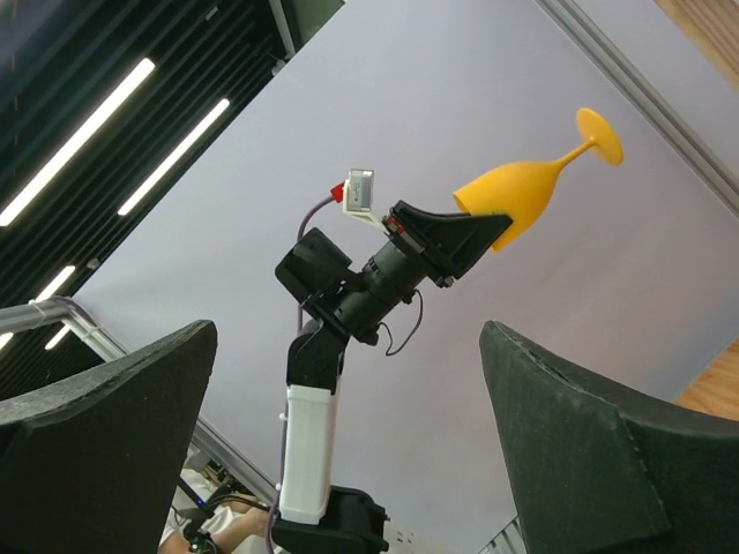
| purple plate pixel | Not visible. |
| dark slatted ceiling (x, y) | (173,46) |
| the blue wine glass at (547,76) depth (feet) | No blue wine glass visible. |
